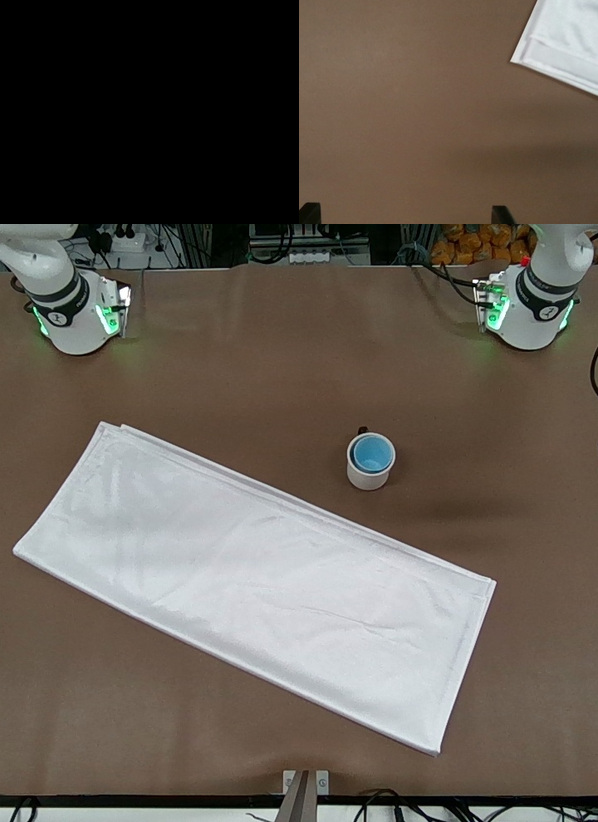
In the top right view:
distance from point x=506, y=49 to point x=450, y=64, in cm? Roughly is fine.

9

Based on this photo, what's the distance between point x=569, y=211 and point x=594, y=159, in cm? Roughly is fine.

9

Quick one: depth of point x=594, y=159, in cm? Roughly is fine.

48

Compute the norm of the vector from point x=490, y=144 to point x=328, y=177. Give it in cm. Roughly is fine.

28

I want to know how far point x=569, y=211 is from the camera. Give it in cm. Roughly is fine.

49

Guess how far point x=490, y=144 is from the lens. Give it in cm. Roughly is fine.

48

